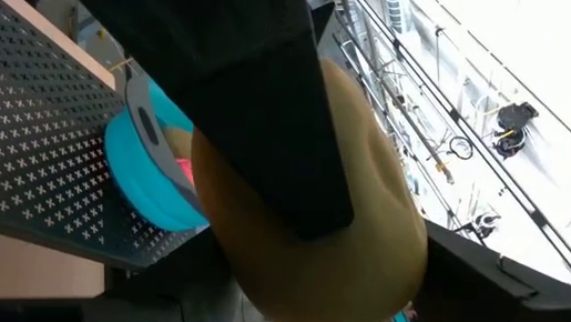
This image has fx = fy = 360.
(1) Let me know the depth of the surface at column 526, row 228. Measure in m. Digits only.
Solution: 3.330
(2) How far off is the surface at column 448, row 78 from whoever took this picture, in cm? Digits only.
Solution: 412.9
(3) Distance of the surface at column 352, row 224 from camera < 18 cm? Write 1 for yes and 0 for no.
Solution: 1
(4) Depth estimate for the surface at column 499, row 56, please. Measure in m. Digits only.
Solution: 3.431
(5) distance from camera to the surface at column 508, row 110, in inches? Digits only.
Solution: 133.4
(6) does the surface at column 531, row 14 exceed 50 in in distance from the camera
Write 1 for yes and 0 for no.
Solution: 1
